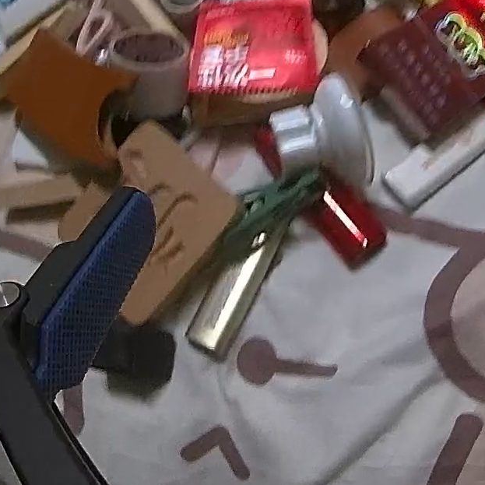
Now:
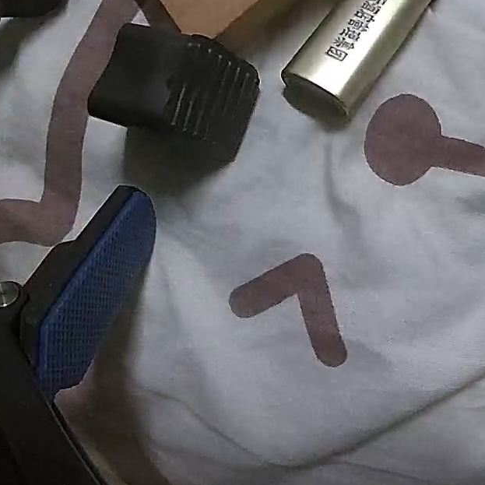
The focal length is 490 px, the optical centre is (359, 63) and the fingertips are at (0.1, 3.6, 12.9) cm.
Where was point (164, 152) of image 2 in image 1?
[130, 380]
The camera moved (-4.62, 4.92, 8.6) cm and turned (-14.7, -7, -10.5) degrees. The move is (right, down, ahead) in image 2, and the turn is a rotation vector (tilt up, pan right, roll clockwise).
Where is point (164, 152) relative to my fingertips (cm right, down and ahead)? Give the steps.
Same point in image 1: (130, 380)
Lens distortion: too large to triangulate
Depth ≈ 11.1 cm
Right of the camera ≈ -4.7 cm
Down from the camera ≈ 2.2 cm
From the fingertips = (right, down, depth) − fingertips = (-4.7, 2.2, 11.1) − (0.1, 3.6, 12.9) = (-4.8, -1.4, -1.8) cm
Between the fingers? no
